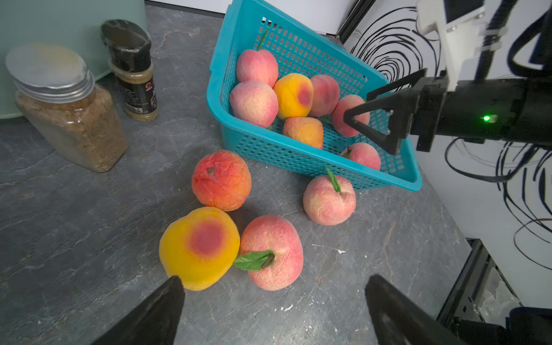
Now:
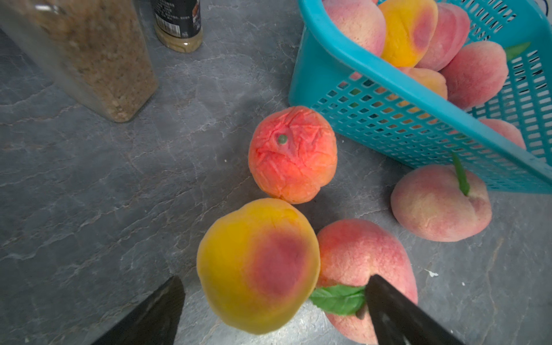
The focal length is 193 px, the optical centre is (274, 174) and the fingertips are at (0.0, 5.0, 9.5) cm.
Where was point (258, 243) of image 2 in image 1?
[194, 229]
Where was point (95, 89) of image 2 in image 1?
[90, 155]
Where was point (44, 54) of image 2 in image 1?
[65, 141]
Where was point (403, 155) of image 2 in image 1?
[307, 172]
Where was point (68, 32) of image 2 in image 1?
[83, 131]
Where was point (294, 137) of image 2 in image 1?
[216, 168]
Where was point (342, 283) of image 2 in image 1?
[253, 251]
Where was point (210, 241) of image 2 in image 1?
[165, 233]
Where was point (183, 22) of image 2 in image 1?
[144, 106]
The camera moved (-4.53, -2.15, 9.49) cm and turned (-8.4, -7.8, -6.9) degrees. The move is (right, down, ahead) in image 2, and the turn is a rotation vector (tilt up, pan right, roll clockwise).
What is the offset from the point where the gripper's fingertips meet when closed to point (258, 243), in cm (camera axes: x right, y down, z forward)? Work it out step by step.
Same point in image 1: (194, 229)
Lens distortion: small
Without the rotation = (194, 229) rotated by (8.4, 7.8, 6.9) degrees = (221, 190)
Shift in y = 190 - 243 = -53 px
Pixels from centre = 190 - 174 = 16 px
Depth = (focal length * move down - pixels from centre * move ahead) / shift = (193 * (-2.15) - 16 * 9.49) / (-53) = (-414.95 - 151.84) / (-53) = -566.79 / (-53) = 10.7 cm
Right of the camera: about -0.9 cm
Down from the camera: about 3.6 cm
From the fingertips = (right, down, depth) - fingertips = (-0.9, 3.6, 10.7) - (0.0, 5.0, 9.5) = (-0.9, -1.4, 1.2) cm
Would the fingertips close on that exact spot? no
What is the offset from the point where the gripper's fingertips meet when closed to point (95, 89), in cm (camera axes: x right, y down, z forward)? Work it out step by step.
Same point in image 1: (90, 155)
Lens distortion: small
Without the rotation = (90, 155) rotated by (8.4, 7.8, 6.9) degrees = (135, 111)
Shift in x = 135 - 95 = 40 px
Pixels from centre = 135 - 274 = -139 px
Depth = (focal length * move right - pixels from centre * move ahead) / shift = (193 * (-4.53) - (-139) * 9.49) / 40 = (-874.29 - (-1319.11)) / 40 = 444.82 / 40 = 11.1 cm
Right of the camera: about -10.3 cm
Down from the camera: about -4.6 cm
From the fingertips = (right, down, depth) - fingertips = (-10.3, -4.6, 11.1) - (0.0, 5.0, 9.5) = (-10.3, -9.6, 1.6) cm
Would the fingertips close on that exact spot? no
